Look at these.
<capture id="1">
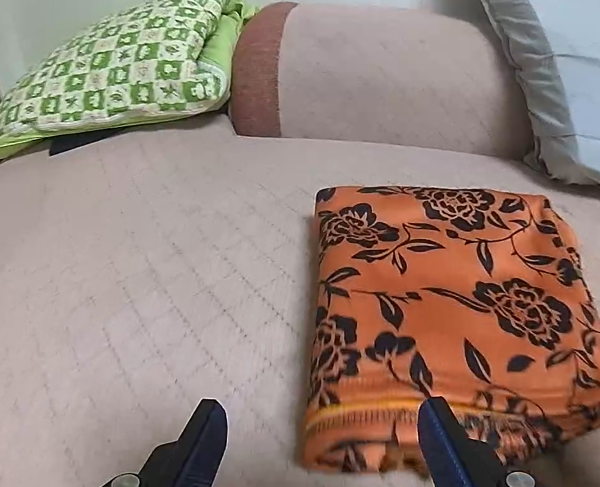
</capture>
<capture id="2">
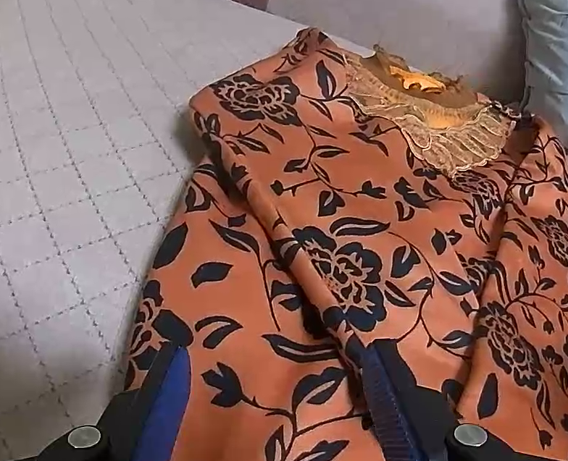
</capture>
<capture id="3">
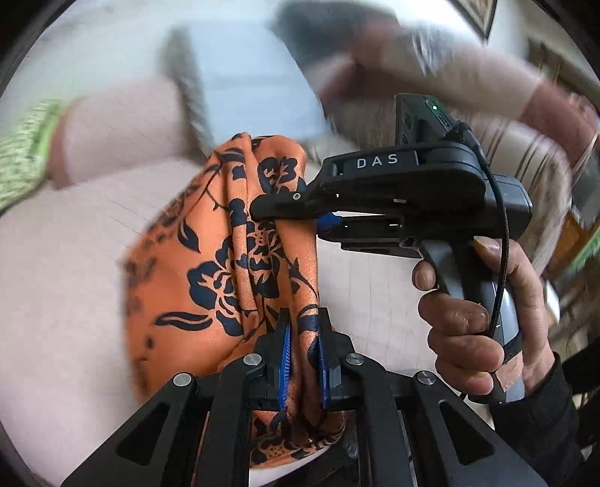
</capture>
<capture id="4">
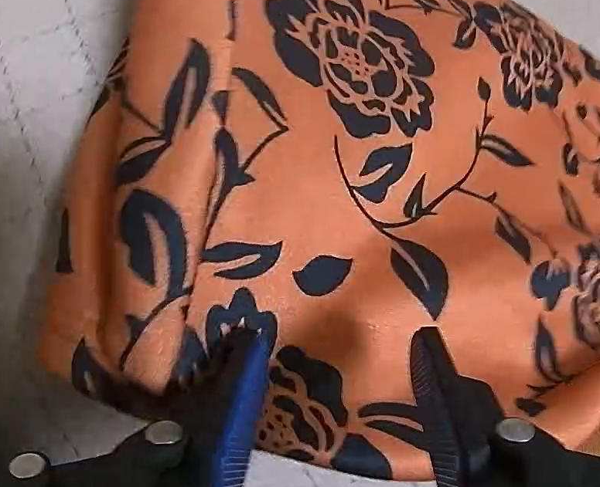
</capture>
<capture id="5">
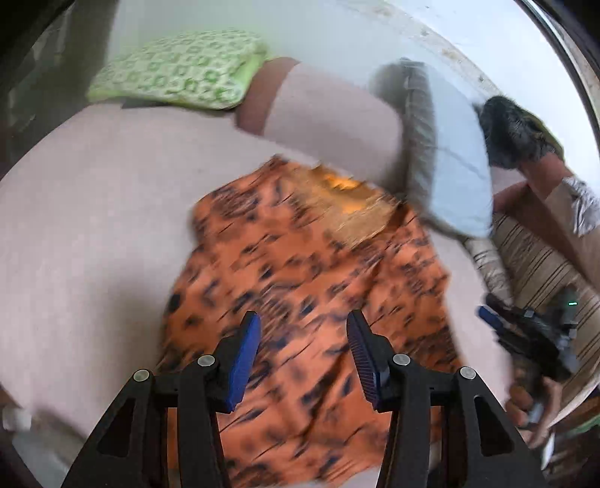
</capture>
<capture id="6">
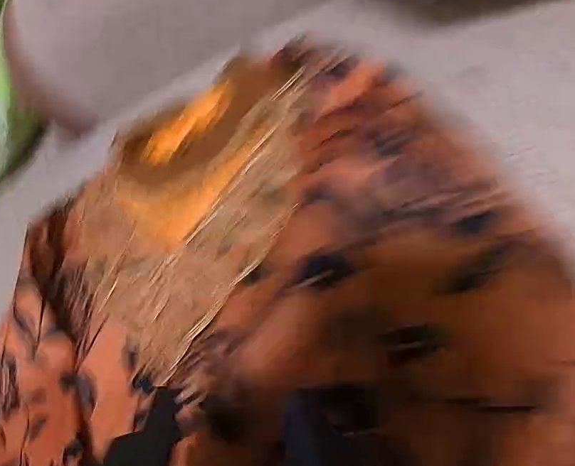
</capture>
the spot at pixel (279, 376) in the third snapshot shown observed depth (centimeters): 7.1
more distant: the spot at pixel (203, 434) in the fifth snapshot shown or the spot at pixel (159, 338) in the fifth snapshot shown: spot at pixel (159, 338) in the fifth snapshot shown
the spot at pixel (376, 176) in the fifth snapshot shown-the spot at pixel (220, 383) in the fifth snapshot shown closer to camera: spot at pixel (220, 383) in the fifth snapshot shown
